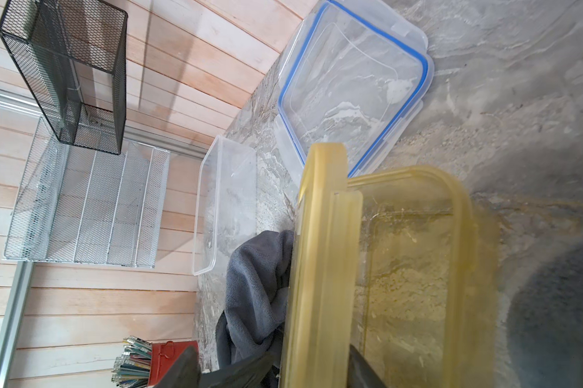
In this picture, how far from the camera is the grey fleece cloth at (555, 334)? [centimeters] 12.6 centimetres
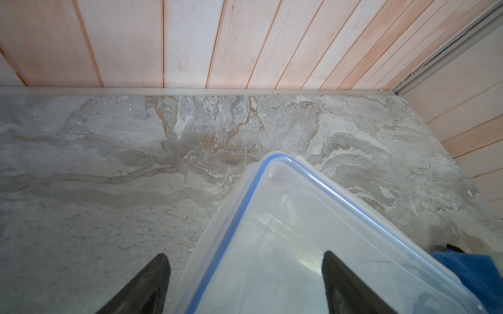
In this picture, how far from the camera is the lid at (261, 266)? [centimeters] 17.8 centimetres
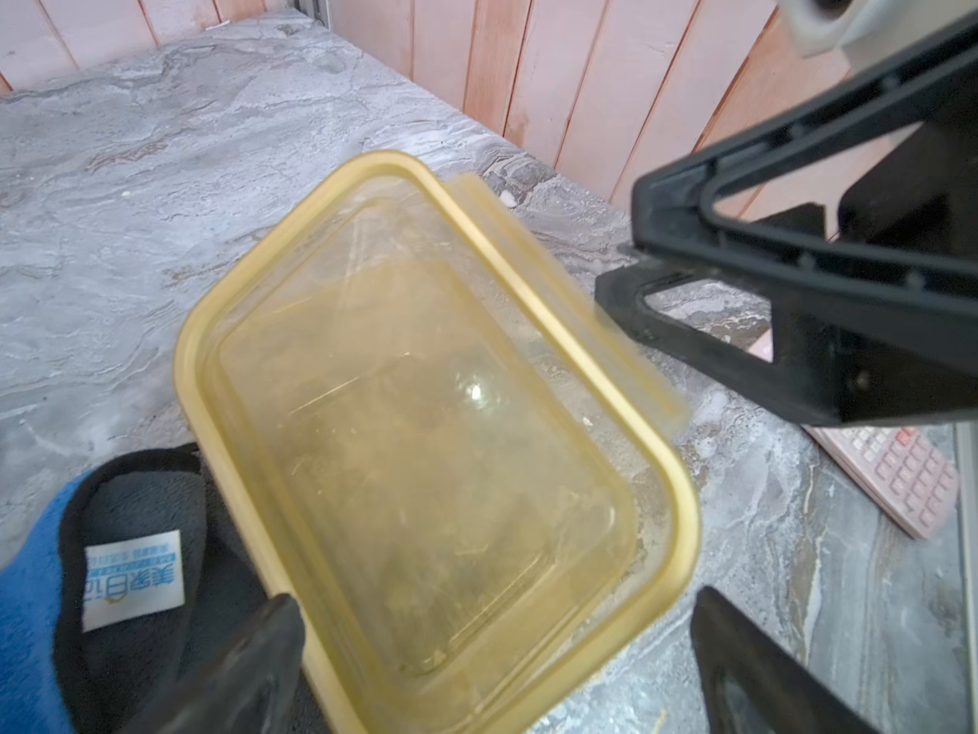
In this picture, how far from the camera is the blue cloth at (13, 694)? [centimeters] 12.6 centimetres
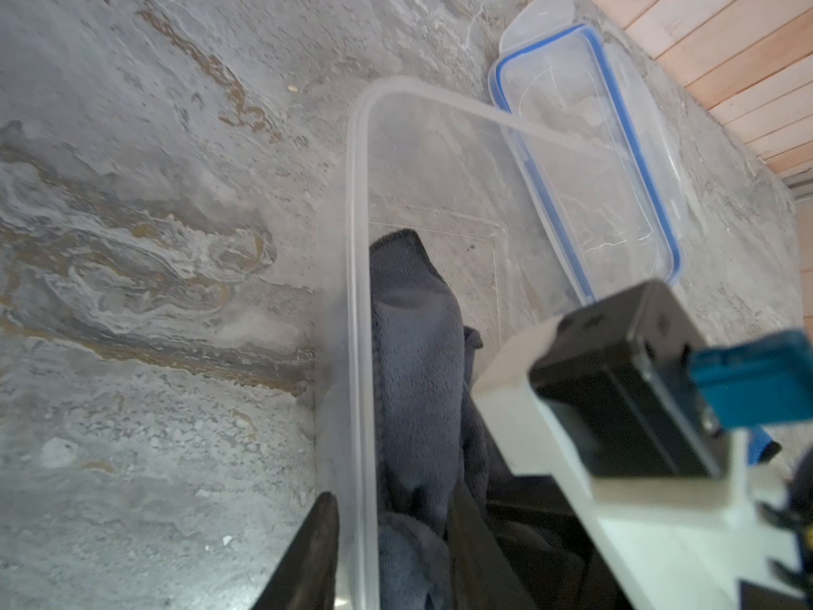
In this picture, how far from the camera is the blue-rimmed lid at (598, 200)? [centimeters] 29.3 centimetres
